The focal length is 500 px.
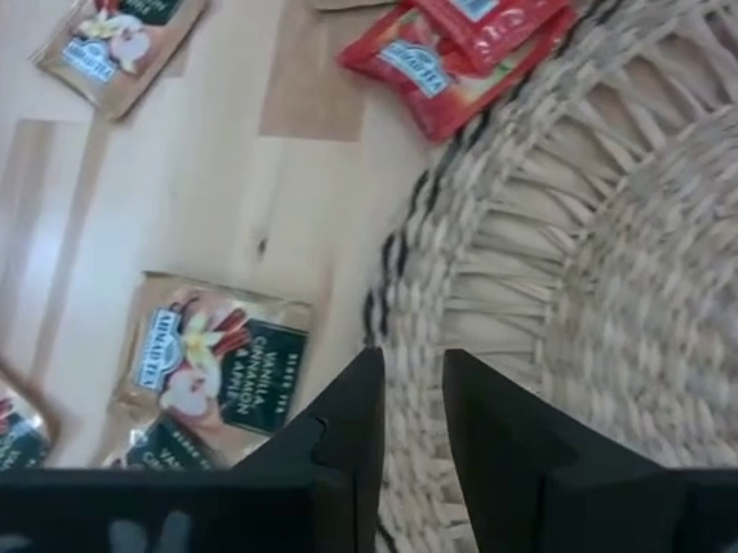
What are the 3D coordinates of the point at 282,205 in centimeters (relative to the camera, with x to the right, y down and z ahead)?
(-3.7, -3.0, 21.1)

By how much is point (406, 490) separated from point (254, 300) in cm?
9.4

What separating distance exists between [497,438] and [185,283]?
0.550 feet

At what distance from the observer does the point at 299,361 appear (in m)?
0.196

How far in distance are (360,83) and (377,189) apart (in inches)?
1.93

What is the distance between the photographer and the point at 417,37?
0.669 ft

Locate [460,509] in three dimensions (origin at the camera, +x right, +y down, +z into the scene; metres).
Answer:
(0.032, 0.081, 0.173)

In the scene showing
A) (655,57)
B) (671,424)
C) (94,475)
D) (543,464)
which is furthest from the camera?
(655,57)

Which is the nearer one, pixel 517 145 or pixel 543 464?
pixel 543 464

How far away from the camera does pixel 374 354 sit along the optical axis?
10.4 centimetres

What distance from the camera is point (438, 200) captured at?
19.6cm

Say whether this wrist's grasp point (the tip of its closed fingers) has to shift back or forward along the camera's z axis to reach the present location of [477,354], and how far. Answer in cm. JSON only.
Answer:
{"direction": "forward", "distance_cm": 7.3}

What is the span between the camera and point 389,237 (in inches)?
7.81

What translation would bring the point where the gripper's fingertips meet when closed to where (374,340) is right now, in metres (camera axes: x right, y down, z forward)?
(-0.008, 0.005, 0.081)

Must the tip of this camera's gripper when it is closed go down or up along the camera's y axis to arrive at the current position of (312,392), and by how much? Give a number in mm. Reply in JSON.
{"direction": "down", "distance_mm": 26}

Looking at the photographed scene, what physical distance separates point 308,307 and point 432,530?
0.307ft

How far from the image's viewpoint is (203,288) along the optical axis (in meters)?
0.207

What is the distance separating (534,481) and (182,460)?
169 mm

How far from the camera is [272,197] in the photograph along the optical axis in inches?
8.37

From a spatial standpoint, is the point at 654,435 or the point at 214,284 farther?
the point at 214,284

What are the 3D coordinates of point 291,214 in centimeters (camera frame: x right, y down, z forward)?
(-3.3, -2.6, 21.0)

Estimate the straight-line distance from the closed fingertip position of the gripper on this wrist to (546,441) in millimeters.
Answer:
46

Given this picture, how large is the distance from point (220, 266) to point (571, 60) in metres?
0.164

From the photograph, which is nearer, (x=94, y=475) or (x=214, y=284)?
(x=94, y=475)

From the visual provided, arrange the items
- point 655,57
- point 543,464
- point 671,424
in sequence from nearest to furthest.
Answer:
point 543,464 → point 671,424 → point 655,57

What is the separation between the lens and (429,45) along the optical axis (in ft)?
0.661

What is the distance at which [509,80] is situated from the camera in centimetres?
19.6
